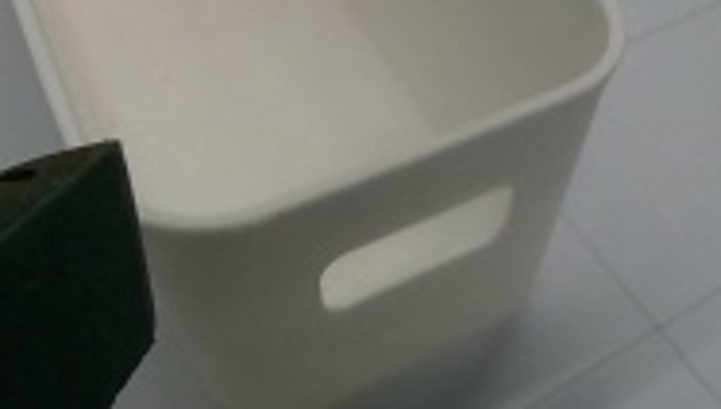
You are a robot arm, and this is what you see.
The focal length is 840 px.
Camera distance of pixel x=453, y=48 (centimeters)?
approximately 22.1 centimeters

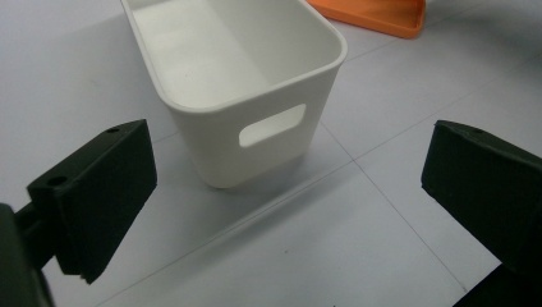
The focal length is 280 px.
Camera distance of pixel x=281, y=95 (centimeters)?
approximately 12.8 centimeters

